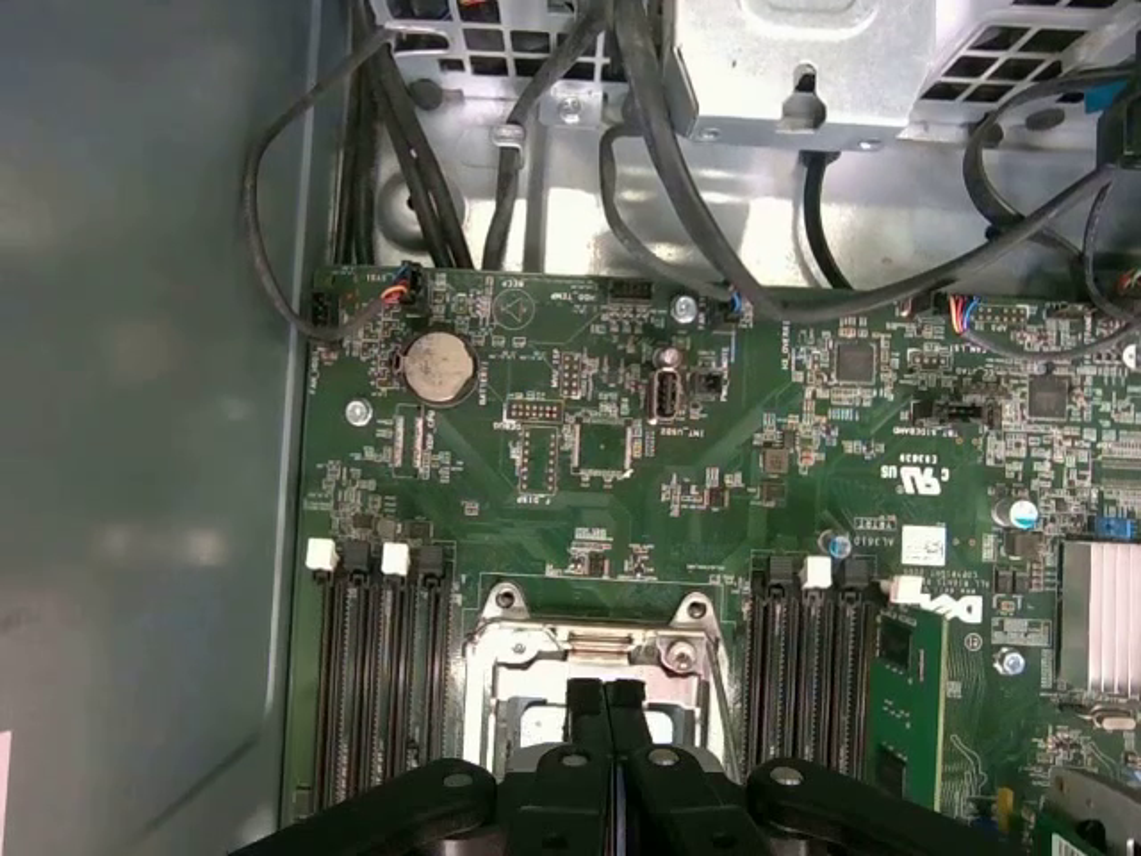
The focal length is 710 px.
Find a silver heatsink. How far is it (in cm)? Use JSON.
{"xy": [1099, 664], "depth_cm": 19.6}
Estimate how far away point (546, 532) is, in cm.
20.8
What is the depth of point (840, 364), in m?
0.209
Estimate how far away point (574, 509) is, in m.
0.208
